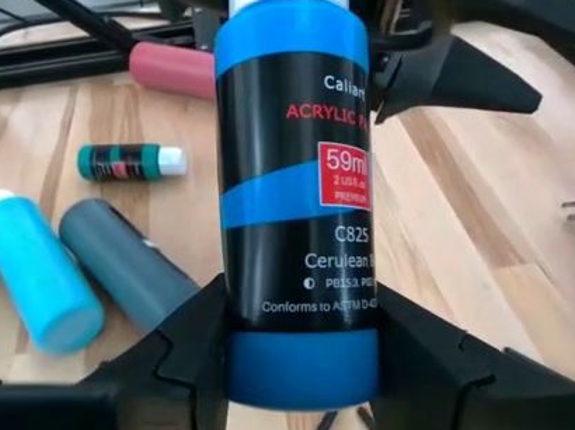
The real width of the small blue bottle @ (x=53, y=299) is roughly 47 mm.
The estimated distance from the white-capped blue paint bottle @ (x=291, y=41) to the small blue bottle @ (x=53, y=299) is 276 mm.
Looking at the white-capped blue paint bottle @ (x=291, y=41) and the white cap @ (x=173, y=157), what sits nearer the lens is the white-capped blue paint bottle.
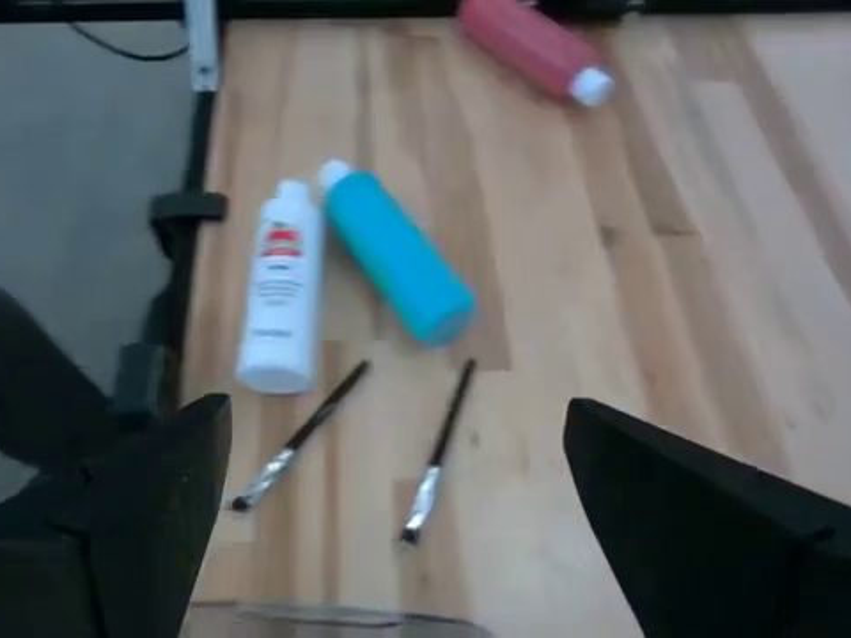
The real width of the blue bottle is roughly 47 mm.
